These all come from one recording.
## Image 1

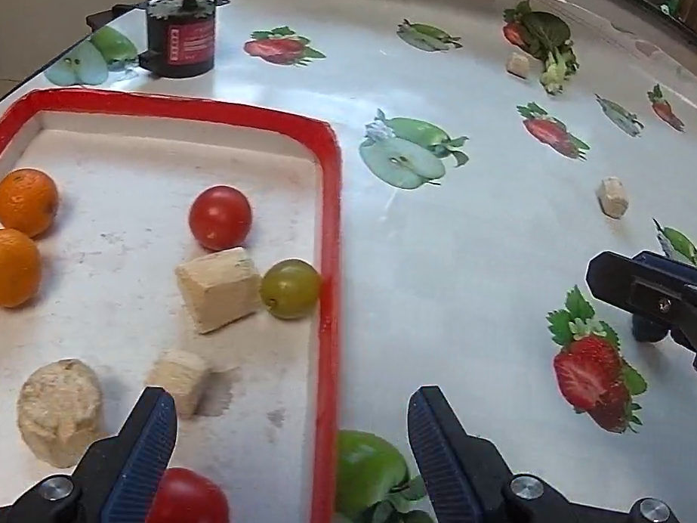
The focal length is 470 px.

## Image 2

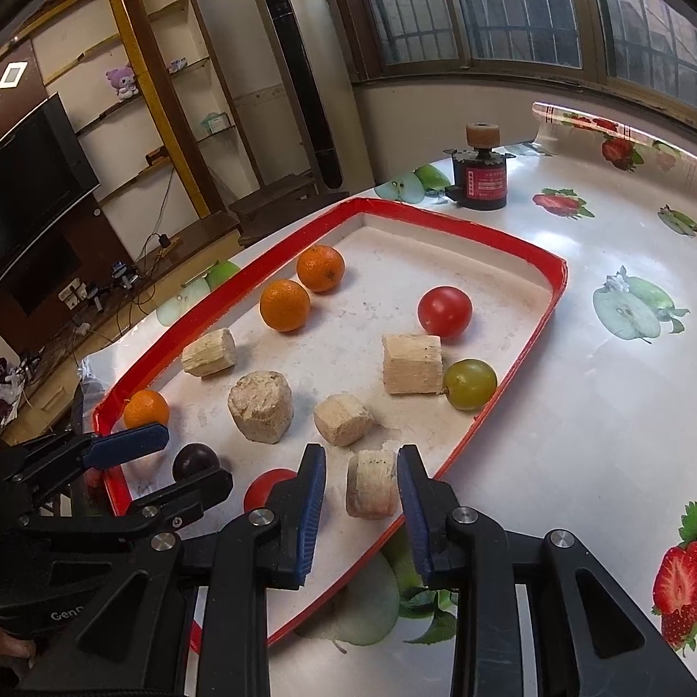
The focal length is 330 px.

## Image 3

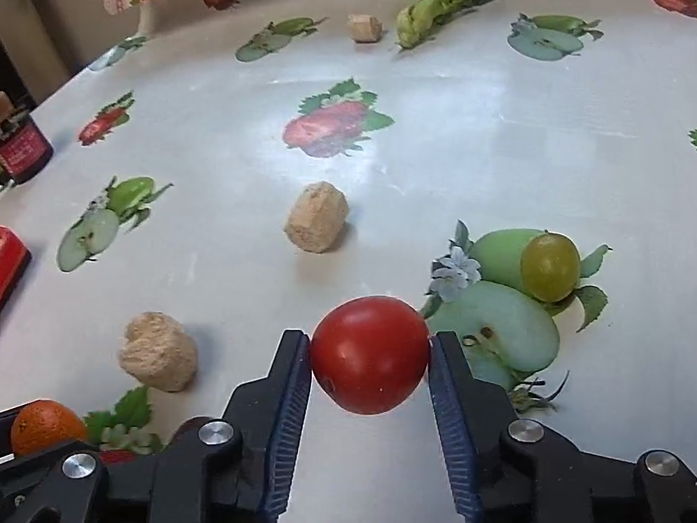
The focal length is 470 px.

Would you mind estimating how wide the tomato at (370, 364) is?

3.2 cm.

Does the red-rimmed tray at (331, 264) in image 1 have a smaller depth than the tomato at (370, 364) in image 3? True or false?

False.

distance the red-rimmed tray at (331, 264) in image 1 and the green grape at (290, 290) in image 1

2.3 cm.

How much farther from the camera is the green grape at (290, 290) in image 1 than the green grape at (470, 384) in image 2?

4.8 cm.

